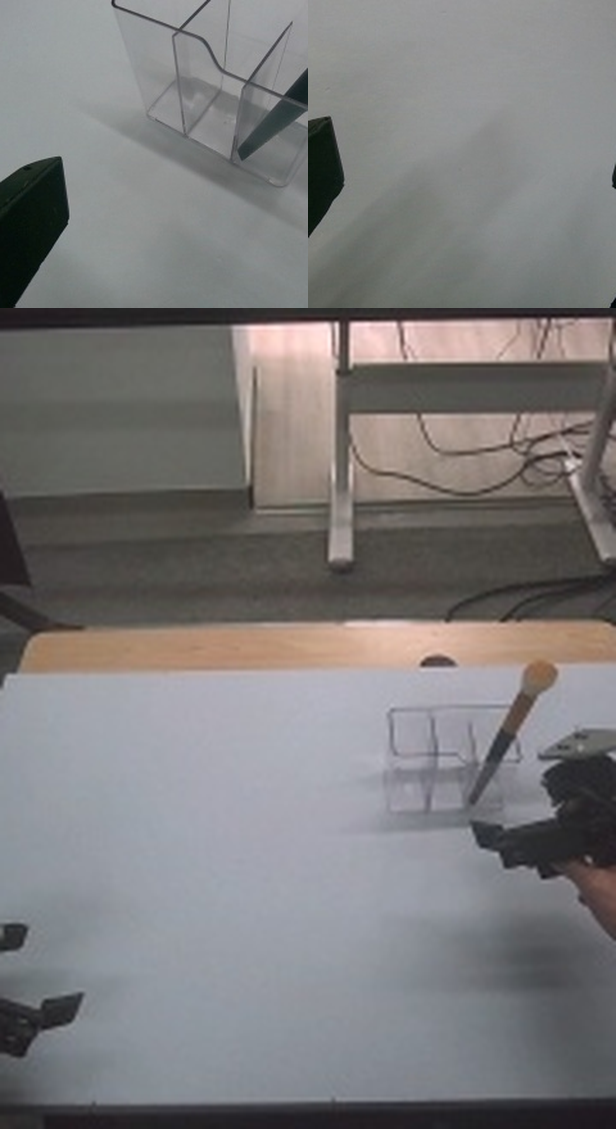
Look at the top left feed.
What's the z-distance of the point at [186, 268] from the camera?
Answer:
Roughly 175 millimeters.
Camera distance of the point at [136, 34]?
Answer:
Roughly 157 millimeters.
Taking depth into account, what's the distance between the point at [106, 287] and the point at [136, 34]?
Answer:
Roughly 154 millimeters.
